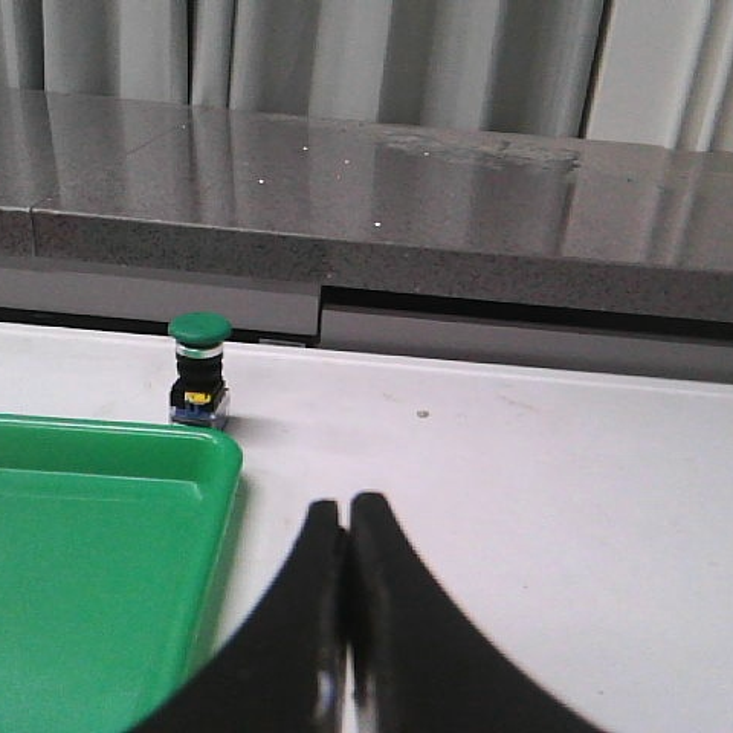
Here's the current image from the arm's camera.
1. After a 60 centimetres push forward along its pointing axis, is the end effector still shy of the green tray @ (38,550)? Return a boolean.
False
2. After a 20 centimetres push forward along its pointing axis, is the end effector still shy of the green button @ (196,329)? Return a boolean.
True
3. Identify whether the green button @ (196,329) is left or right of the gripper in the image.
Left.
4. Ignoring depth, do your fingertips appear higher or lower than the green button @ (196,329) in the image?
Lower.
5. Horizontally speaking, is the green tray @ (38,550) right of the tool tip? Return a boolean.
False
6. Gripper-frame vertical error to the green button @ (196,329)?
8.0 centimetres down.
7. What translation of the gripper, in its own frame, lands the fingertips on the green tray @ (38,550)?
15.9 centimetres left, 16.1 centimetres down, 23.0 centimetres forward.
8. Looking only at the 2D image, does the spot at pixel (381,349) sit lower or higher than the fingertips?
Higher.
